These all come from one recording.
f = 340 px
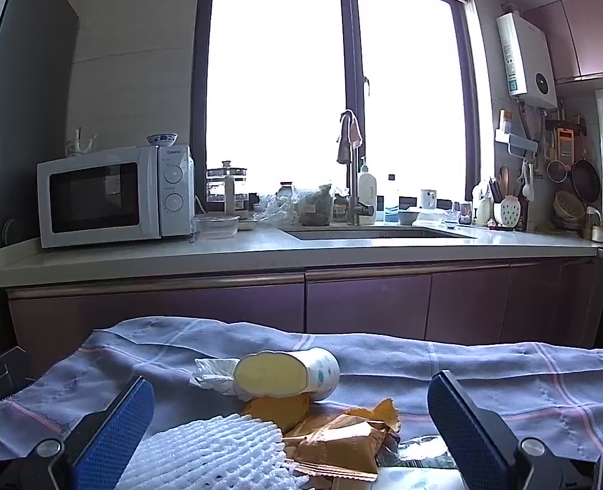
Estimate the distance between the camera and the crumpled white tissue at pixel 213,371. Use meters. Roughly 0.31 m
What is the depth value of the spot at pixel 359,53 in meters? Roughly 1.40 m
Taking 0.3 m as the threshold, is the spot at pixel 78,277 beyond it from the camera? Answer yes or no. Yes
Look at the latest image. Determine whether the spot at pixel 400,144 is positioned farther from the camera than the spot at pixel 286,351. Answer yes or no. Yes
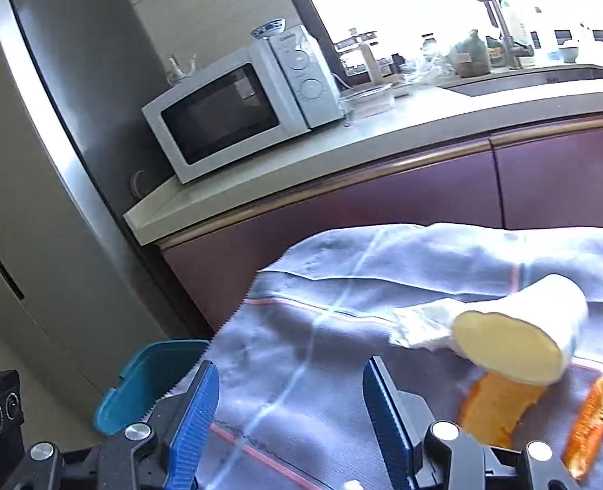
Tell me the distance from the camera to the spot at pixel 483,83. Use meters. Roughly 0.82 m
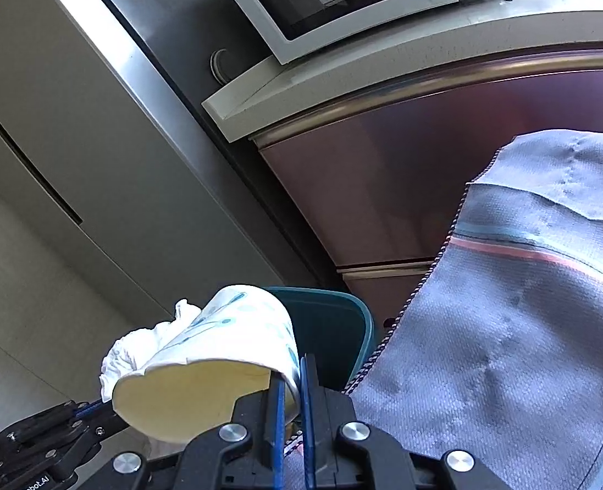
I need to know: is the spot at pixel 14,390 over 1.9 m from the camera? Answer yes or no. No
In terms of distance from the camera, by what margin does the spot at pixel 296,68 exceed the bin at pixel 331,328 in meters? Roughly 0.25 m
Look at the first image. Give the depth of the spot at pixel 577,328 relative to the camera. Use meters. Roughly 1.14 m
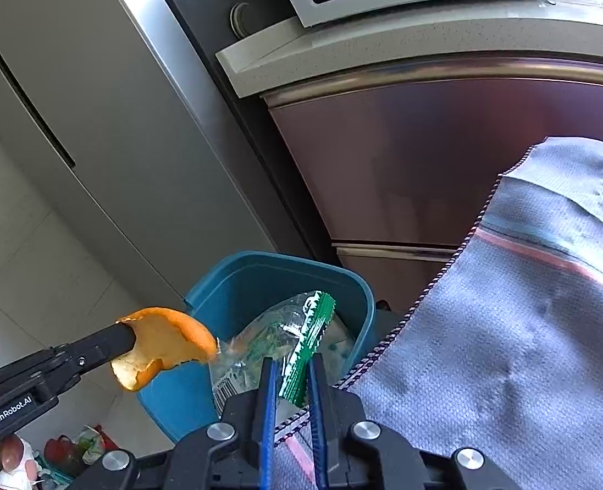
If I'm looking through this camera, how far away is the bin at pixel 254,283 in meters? Roughly 0.36 m
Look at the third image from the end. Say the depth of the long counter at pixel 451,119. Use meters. Roughly 0.50 m
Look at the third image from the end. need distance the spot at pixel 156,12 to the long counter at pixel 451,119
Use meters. Roughly 1.07 m
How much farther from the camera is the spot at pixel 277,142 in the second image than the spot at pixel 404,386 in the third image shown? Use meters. 0.61 m
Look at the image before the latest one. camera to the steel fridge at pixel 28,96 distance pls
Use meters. Roughly 0.46 m
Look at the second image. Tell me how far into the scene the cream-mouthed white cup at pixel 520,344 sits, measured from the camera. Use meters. Roughly 0.15 m
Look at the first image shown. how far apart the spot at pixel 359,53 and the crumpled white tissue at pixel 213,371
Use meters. Roughly 1.55 m
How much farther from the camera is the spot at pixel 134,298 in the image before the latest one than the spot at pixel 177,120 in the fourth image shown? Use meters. 0.55 m
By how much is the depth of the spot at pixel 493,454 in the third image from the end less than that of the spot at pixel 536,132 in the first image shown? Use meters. 1.49 m
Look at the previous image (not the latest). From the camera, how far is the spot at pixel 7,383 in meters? Roughly 0.79 m
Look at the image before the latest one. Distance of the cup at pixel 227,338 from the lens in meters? Roughly 0.12 m
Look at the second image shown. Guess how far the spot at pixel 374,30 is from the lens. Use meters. Roughly 0.85 m
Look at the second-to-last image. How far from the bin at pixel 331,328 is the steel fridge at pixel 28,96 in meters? Roughly 0.70 m
